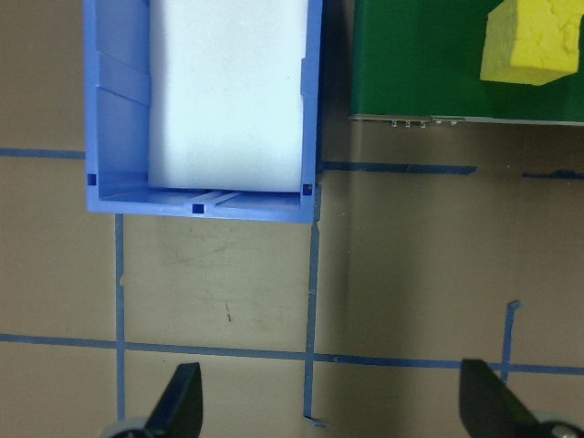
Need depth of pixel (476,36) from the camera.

Depth: 40.3 centimeters.

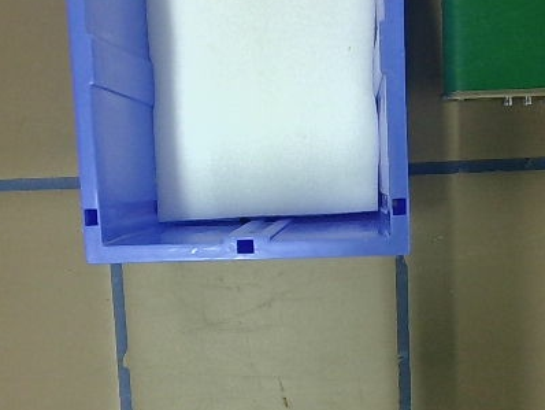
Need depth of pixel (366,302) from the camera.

Depth: 52.1 centimeters.

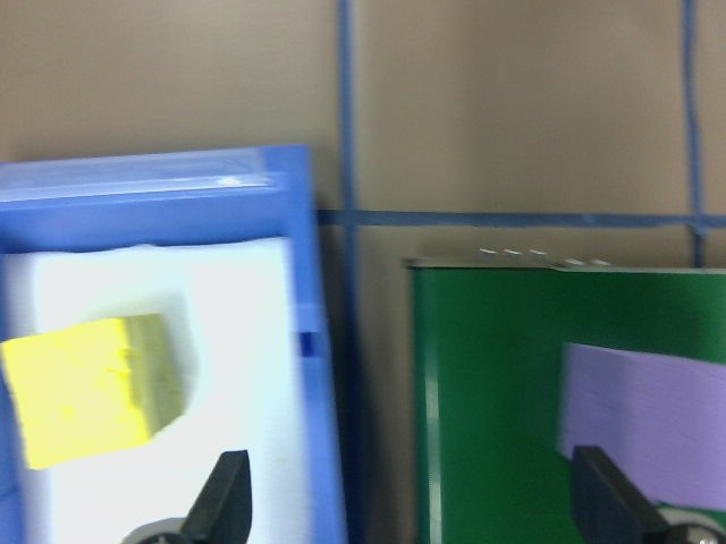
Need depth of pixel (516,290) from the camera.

Depth: 28.2 centimeters.

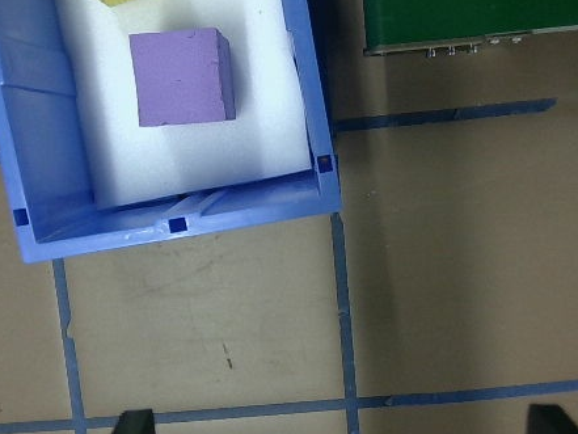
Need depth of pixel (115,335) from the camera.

Depth: 54.1 centimeters.

